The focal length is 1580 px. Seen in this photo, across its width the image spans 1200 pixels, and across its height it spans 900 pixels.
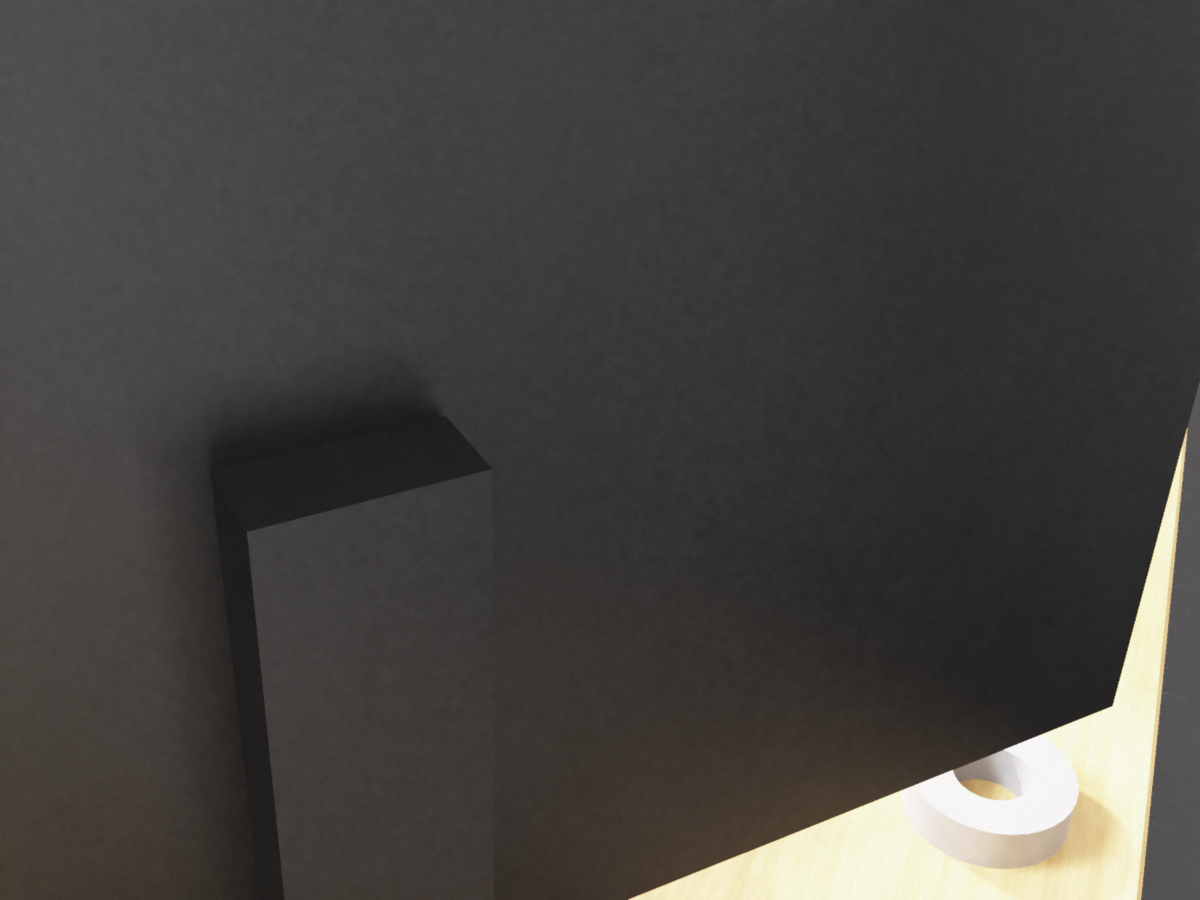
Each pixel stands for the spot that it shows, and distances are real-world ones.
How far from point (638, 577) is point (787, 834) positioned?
0.14m

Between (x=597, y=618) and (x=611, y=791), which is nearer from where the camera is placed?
(x=597, y=618)

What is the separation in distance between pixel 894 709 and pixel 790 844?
148 millimetres

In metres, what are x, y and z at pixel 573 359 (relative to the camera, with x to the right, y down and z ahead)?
(-0.006, -0.021, 0.375)

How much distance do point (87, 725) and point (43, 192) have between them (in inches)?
5.02

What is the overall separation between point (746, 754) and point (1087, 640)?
140 millimetres

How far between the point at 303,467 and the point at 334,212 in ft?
0.18

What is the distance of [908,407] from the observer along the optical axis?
0.44 meters

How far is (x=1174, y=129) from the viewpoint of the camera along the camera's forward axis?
1.439 feet

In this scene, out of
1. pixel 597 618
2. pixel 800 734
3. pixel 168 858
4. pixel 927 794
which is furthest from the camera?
pixel 927 794

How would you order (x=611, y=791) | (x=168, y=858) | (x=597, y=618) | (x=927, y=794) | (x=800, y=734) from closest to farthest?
1. (x=168, y=858)
2. (x=597, y=618)
3. (x=611, y=791)
4. (x=800, y=734)
5. (x=927, y=794)

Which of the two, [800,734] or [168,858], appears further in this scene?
[800,734]

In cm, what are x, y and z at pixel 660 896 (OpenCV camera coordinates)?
(2.3, 17.2, 60.9)

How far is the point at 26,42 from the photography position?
280 millimetres

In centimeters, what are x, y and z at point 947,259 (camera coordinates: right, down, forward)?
(9.2, -5.1, 42.0)

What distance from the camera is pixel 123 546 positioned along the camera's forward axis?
34.0cm

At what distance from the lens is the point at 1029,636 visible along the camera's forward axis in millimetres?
525

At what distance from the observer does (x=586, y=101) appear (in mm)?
342

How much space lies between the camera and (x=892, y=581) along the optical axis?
475 mm

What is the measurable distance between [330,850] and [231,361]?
0.405ft

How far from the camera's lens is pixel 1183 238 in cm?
46.3

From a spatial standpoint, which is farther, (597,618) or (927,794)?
(927,794)

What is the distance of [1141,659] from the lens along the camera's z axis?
29.20 inches
